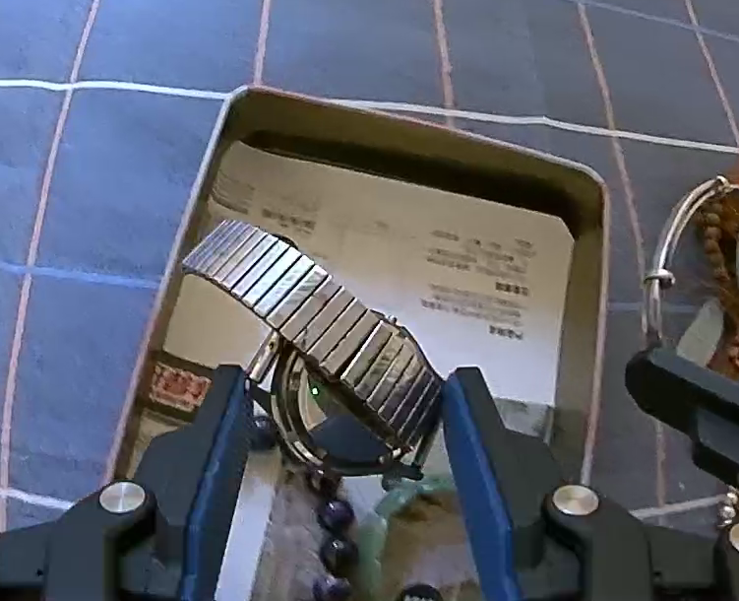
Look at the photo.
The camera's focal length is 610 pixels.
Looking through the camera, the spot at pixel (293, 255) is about 12.1 centimetres away.
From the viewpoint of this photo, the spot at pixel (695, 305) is 26.4 centimetres away.
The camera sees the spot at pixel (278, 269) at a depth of 12.0 centimetres.
